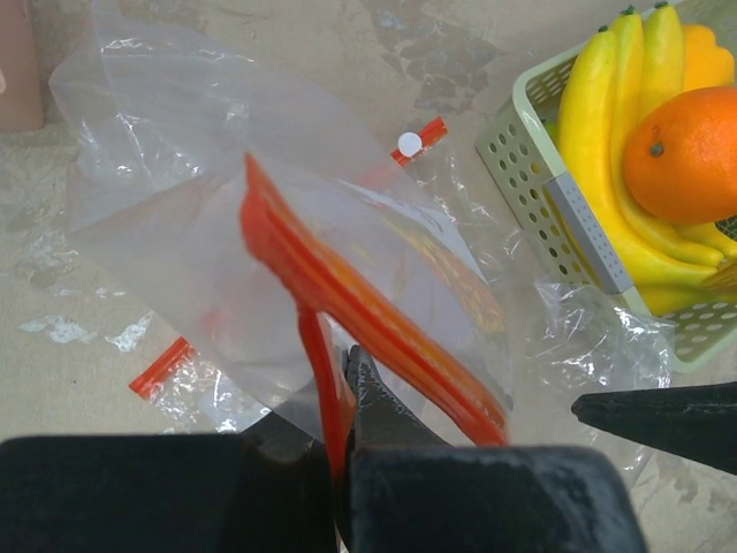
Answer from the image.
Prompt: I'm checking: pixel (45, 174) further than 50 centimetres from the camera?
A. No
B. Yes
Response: A.

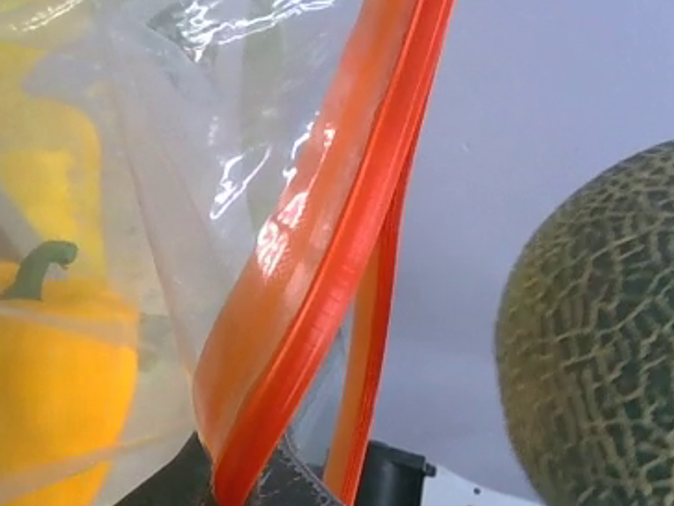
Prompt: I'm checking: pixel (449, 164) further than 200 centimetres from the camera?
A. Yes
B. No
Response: B.

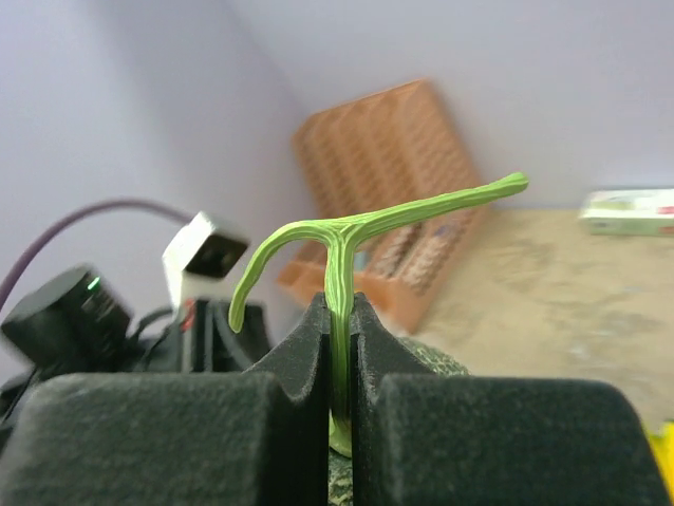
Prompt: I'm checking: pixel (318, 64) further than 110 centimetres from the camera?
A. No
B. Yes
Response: A.

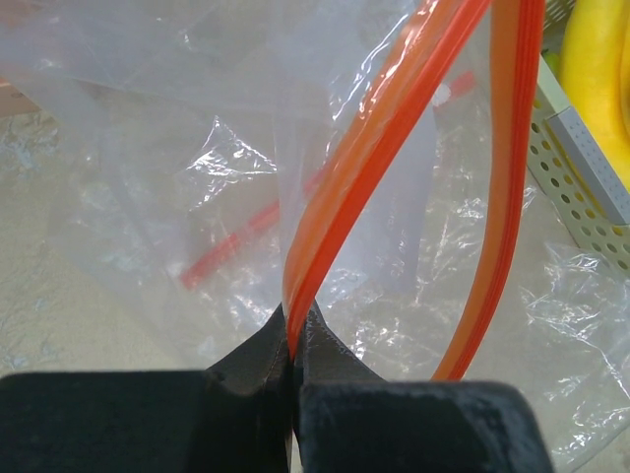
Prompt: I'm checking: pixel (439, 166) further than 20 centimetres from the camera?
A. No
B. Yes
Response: B.

